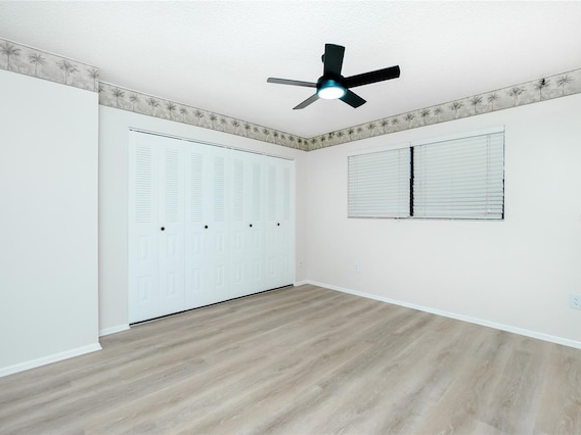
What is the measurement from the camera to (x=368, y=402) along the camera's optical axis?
192 centimetres

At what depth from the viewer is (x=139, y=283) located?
326 cm

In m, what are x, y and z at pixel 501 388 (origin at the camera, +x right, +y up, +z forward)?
(1.53, -1.24, 2.07)

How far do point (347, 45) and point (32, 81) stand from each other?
2608 mm

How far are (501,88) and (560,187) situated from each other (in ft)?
3.92

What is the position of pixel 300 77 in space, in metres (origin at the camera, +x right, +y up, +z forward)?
(0.09, 1.37, 2.79)

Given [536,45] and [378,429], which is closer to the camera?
[378,429]

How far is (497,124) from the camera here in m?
3.16

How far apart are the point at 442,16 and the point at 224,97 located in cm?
229

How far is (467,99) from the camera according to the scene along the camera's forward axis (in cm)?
336

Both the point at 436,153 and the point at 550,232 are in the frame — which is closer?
the point at 550,232

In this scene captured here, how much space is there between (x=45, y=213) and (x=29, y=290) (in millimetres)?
639

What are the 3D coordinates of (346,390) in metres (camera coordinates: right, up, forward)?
(0.40, -1.24, 2.05)

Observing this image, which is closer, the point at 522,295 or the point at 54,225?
the point at 54,225

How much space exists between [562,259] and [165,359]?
12.6 ft

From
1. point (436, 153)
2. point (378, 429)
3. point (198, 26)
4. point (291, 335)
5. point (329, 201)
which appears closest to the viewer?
point (378, 429)

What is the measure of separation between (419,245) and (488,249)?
2.49 feet

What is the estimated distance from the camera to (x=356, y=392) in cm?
202

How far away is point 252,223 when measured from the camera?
4.40 metres

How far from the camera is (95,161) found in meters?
2.65

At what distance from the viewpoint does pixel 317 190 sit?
506cm

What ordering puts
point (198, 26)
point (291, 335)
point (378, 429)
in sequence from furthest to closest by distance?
point (291, 335) → point (198, 26) → point (378, 429)

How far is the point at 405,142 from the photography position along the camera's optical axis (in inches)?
154
